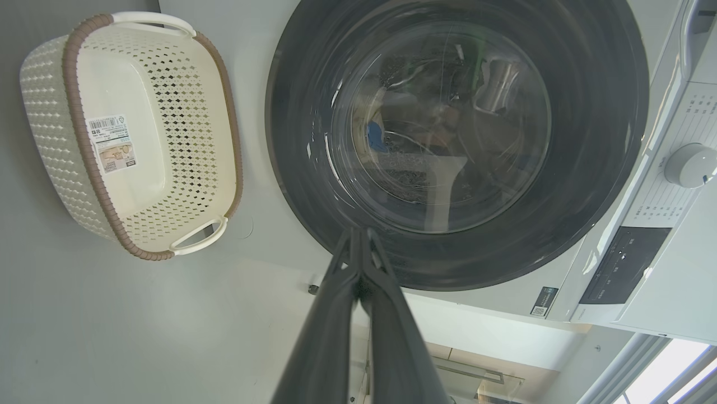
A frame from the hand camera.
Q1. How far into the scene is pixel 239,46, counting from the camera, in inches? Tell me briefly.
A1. The distance from the camera to pixel 239,46 is 15.5 inches.

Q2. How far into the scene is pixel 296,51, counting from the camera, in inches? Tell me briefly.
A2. The distance from the camera to pixel 296,51 is 14.0 inches.

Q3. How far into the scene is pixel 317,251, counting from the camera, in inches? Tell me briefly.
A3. The distance from the camera to pixel 317,251 is 19.8 inches.

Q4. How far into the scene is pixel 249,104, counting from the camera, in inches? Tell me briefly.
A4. The distance from the camera to pixel 249,104 is 16.6 inches.

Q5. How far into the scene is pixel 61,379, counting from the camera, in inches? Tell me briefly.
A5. The distance from the camera to pixel 61,379 is 15.0 inches.

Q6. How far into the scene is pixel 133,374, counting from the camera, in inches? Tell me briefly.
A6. The distance from the camera to pixel 133,374 is 19.8 inches.

